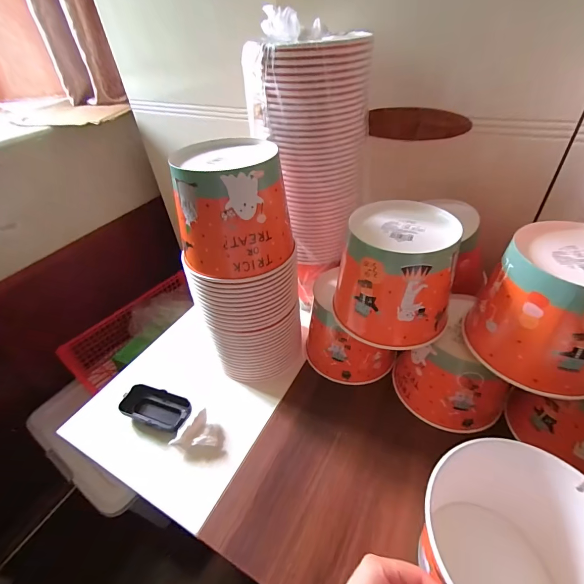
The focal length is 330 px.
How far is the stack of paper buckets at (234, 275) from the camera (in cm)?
49.4
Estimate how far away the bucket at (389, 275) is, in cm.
43.7
